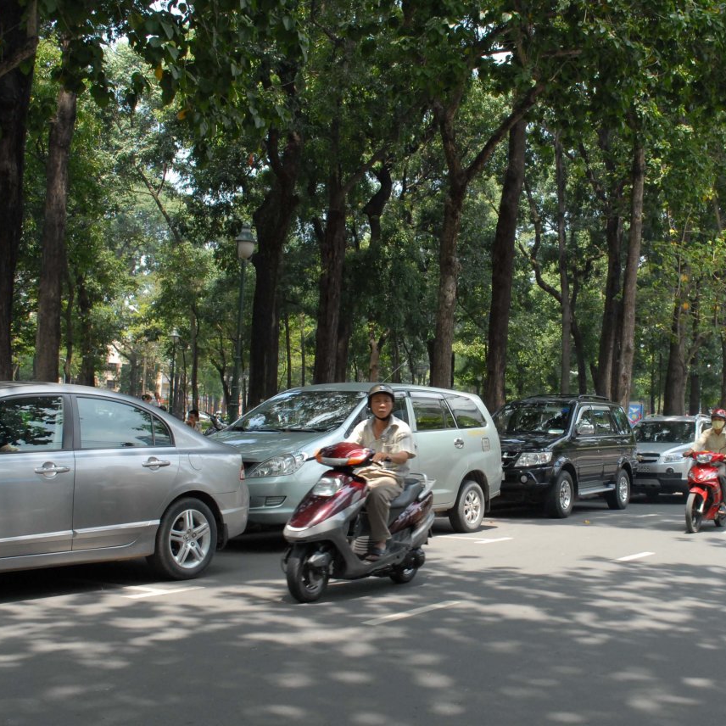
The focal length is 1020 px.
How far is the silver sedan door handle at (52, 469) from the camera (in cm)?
755.1
